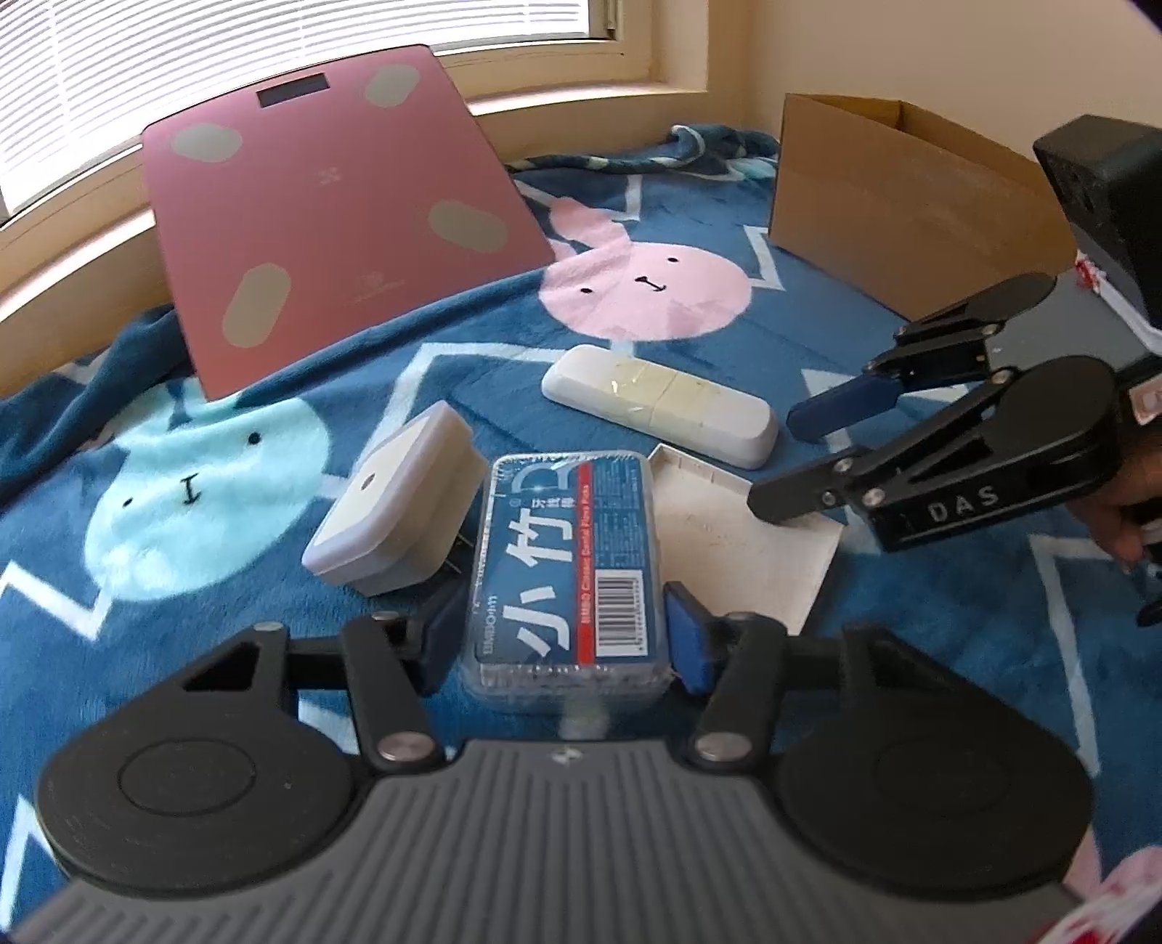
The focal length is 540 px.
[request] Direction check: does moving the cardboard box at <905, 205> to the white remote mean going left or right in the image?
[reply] left
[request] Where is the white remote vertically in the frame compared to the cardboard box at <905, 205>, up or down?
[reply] down
